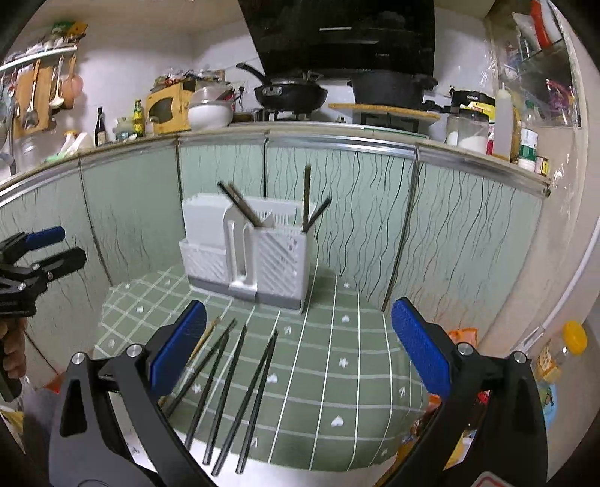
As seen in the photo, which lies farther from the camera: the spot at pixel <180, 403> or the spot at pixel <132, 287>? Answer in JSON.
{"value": "spot at pixel <132, 287>"}
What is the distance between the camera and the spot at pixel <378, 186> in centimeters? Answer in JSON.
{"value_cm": 58.4}
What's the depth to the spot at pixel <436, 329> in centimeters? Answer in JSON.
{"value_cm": 7.9}
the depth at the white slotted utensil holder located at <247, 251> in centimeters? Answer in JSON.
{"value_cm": 36.8}
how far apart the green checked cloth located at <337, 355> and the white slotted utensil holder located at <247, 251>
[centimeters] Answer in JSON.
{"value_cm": 22.0}
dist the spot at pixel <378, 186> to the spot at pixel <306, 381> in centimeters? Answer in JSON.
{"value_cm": 50.2}
